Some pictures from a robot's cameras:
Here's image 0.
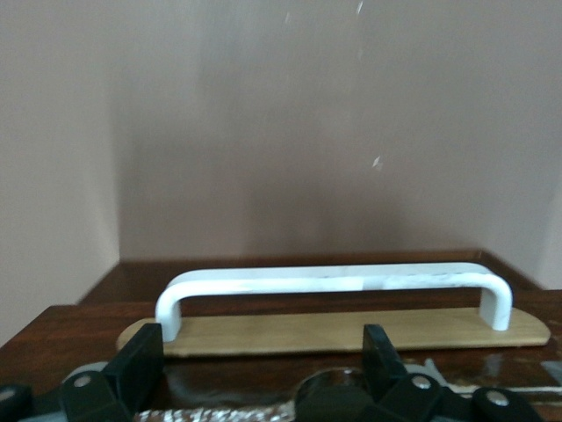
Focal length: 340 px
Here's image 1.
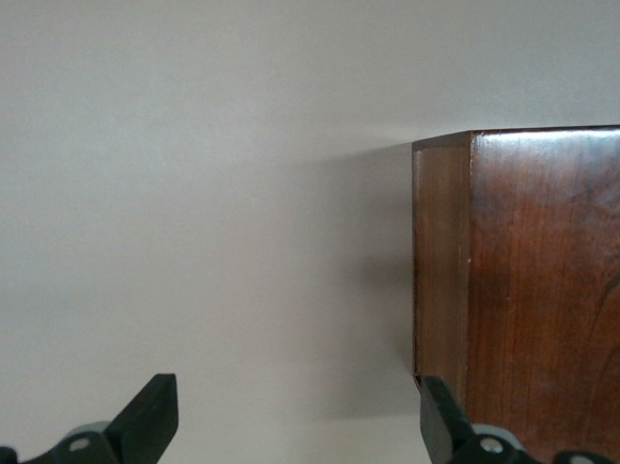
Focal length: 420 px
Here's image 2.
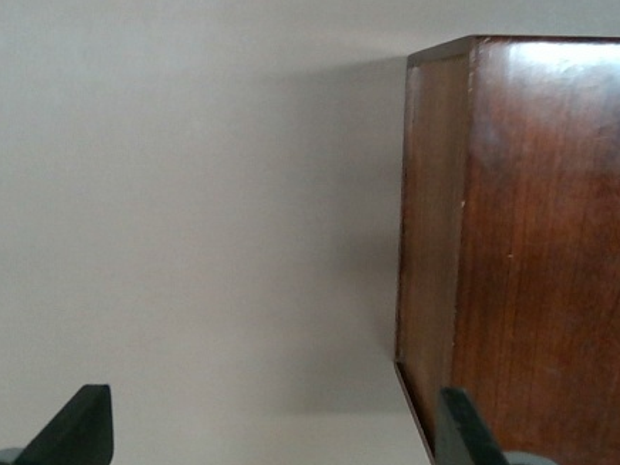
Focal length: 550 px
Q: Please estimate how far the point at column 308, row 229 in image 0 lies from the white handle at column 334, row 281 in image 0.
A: 0.158 metres
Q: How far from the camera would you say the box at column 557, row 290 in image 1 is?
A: 0.369 metres
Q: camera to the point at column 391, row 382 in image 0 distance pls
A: 0.113 metres
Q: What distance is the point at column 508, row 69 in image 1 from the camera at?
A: 0.540 metres
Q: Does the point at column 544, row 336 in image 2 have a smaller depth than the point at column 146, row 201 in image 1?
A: yes
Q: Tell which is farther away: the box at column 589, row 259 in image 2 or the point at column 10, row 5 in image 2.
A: the point at column 10, row 5 in image 2
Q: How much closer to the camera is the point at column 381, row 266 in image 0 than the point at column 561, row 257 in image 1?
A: 0.197 metres
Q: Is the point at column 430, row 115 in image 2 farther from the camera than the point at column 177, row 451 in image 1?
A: no
